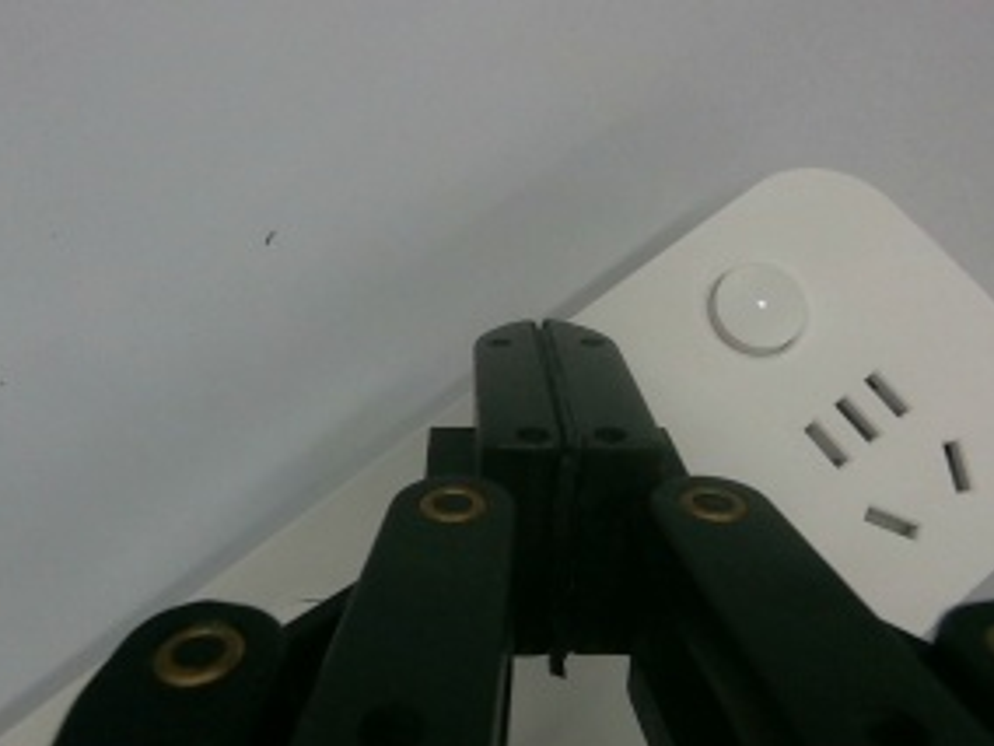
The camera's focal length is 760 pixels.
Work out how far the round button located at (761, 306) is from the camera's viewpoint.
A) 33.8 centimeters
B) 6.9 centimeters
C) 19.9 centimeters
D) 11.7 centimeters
D
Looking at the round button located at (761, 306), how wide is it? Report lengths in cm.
1.5 centimeters
